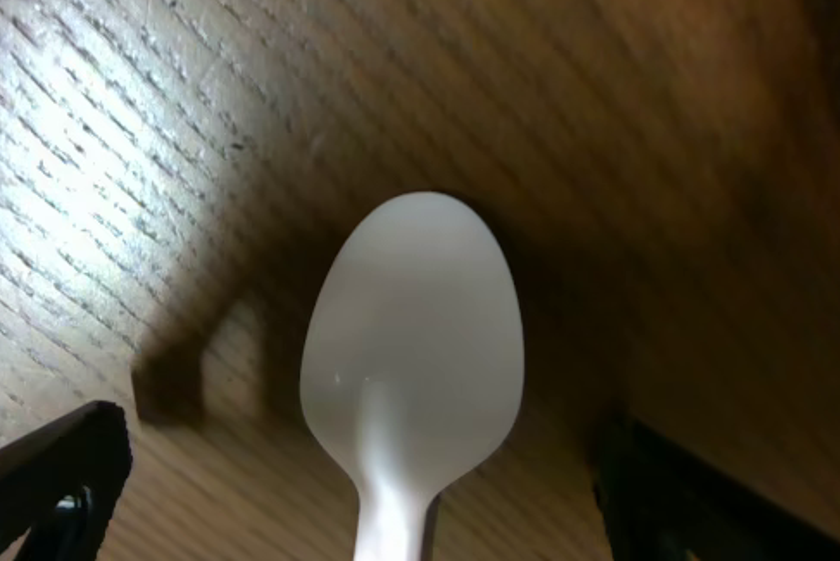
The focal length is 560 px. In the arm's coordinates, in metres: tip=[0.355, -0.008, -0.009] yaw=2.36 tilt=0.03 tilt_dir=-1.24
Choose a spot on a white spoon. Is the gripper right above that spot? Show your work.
White spoon: at (404, 363)
Where the gripper would land: (355, 453)
Offset right in the image ≈ 0.007 m
Offset up in the image ≈ 0.023 m
Image right, in the arm's axes = (cos(yaw), sin(yaw)) = (cos(2.36), sin(2.36)) = (-0.710, 0.704)
Image up, in the arm's axes = (-sin(yaw), cos(yaw)) = (-0.704, -0.710)
Move = offset right × image right + offset up × image up = 0.007 × (-0.710, 0.704) + 0.023 × (-0.704, -0.710) = (-0.021, -0.011) m
Target = tip + move = (0.355, -0.008) + (-0.021, -0.011) = (0.334, -0.019) m
Length of the move = √((-0.021)² + (-0.011)²) = 0.024 m
Lined up (within 0.02 m)? 0.024 ≥ 0.02, so no
